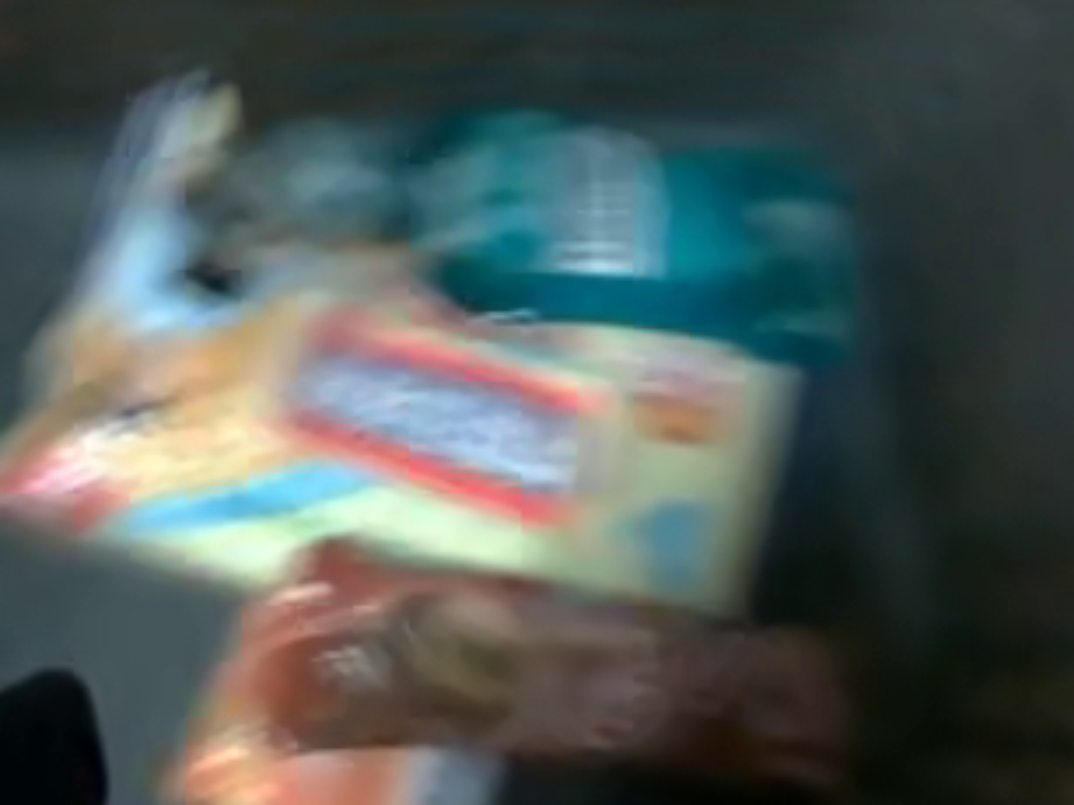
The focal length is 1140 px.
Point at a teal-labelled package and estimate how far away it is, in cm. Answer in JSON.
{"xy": [599, 229], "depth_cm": 34.1}
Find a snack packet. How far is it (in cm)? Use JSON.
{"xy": [404, 656], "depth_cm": 28.4}
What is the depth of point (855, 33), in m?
0.38
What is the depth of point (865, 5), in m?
0.37
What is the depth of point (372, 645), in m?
0.28
